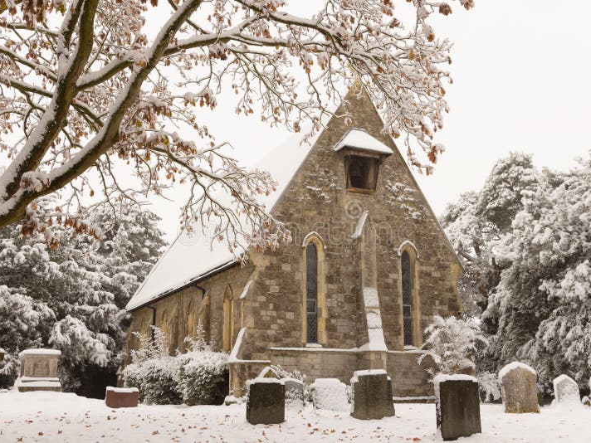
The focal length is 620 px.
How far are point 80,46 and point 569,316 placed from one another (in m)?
21.4

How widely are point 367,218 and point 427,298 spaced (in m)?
3.49

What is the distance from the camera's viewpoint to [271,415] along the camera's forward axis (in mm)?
12069

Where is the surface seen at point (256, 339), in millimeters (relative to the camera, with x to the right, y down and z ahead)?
(-1178, 3538, 18594)

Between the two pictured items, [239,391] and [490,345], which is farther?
[490,345]

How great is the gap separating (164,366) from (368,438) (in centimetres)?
1321

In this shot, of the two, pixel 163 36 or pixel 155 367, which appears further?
pixel 155 367

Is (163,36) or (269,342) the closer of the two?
(163,36)

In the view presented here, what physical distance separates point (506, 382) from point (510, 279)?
12421 mm

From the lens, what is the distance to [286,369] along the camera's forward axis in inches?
732

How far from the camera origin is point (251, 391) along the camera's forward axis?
12160 millimetres

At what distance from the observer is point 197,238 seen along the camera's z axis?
30154 mm

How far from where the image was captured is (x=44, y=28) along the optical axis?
30.8 ft

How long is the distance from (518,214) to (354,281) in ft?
32.8

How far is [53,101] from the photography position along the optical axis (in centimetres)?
739

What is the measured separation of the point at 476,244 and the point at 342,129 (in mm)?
18127

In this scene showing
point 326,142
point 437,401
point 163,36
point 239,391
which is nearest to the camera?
point 163,36

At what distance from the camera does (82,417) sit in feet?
45.3

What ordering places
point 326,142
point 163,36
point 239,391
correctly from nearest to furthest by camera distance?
1. point 163,36
2. point 239,391
3. point 326,142

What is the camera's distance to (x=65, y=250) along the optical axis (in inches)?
1230

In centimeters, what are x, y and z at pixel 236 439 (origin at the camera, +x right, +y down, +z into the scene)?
(-99, 368, 1050)

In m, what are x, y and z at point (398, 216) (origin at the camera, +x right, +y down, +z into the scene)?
(3.57, -0.16, 21.55)

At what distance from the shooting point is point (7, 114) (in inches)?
424
